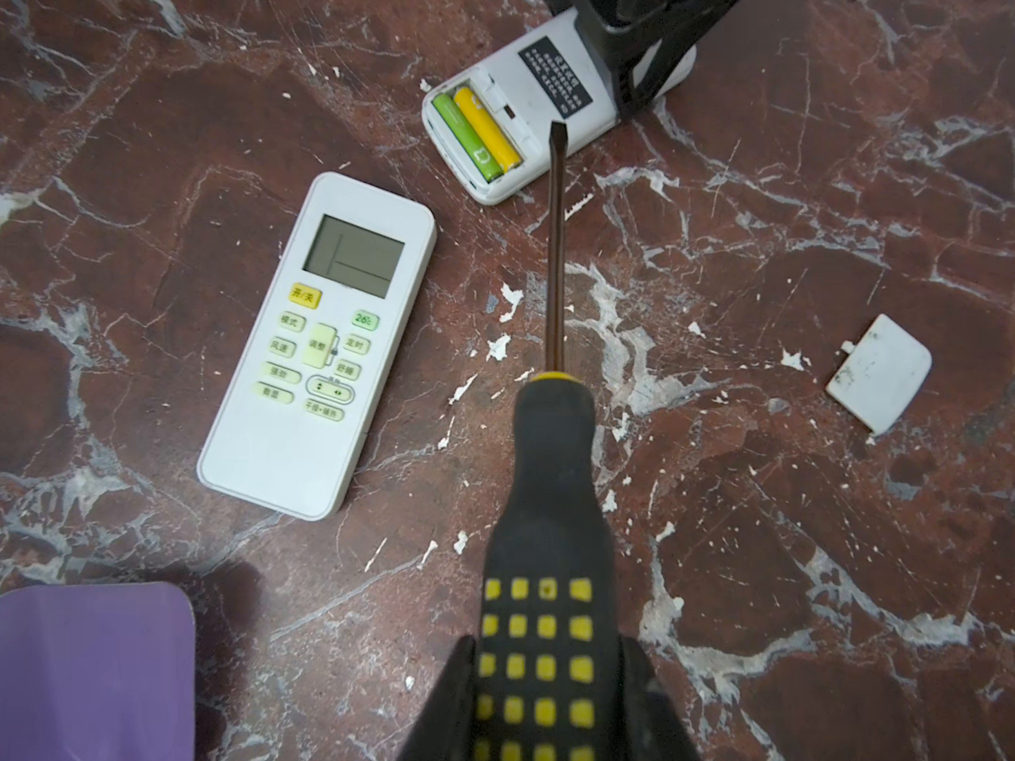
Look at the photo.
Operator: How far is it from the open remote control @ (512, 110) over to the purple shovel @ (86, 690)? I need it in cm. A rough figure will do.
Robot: 28 cm or so.
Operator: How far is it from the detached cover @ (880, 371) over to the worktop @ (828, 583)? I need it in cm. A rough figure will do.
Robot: 10 cm or so.
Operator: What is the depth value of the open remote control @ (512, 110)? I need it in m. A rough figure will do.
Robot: Depth: 0.21 m.
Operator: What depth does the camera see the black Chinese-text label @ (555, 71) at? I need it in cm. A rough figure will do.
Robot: The camera is 21 cm from the black Chinese-text label @ (555, 71).
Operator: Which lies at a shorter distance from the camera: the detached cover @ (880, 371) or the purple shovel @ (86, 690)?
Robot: The purple shovel is nearer.
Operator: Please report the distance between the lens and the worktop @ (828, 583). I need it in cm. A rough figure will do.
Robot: Around 21 cm.
